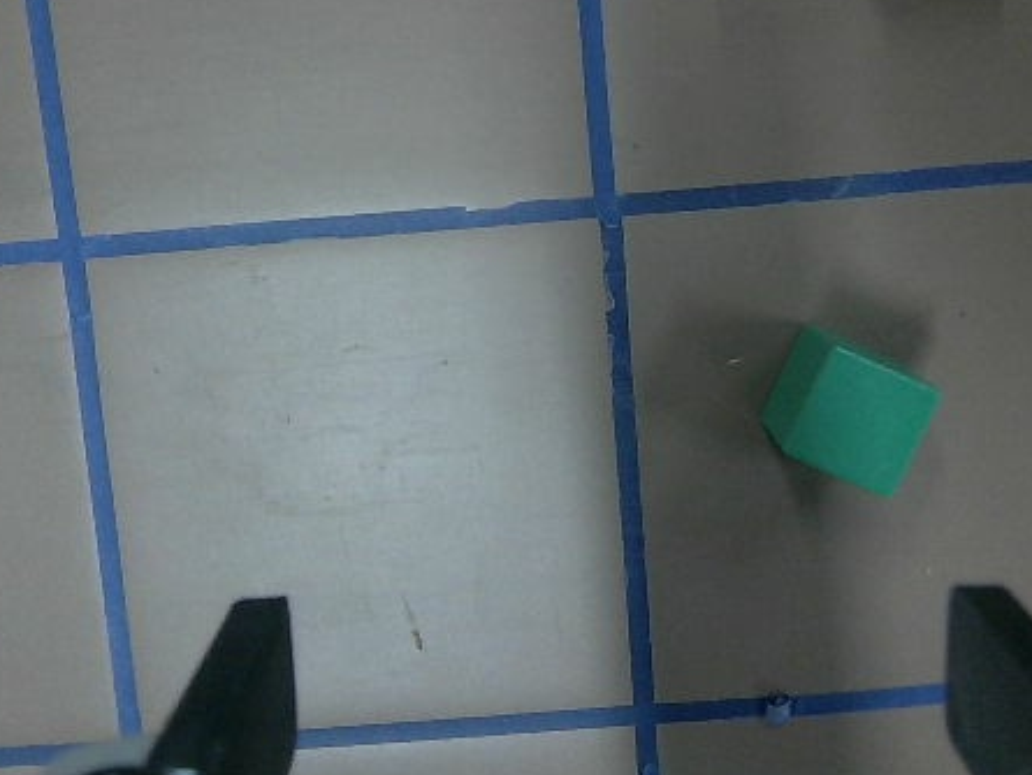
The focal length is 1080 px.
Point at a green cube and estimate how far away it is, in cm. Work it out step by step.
Position in the image: (842, 409)
Edges: (779, 380), (918, 446)
Span in pixels = sqrt((918 - 779)**2 + (446 - 380)**2) = 154 px
Physical span ~ 6.1 cm
Distance = focal length * physical span / span in pixels = 1080 * 6.1 / 154 = 42.8 cm
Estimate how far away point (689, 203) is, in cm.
47.7
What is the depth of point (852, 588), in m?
0.497
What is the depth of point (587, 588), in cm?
49.7
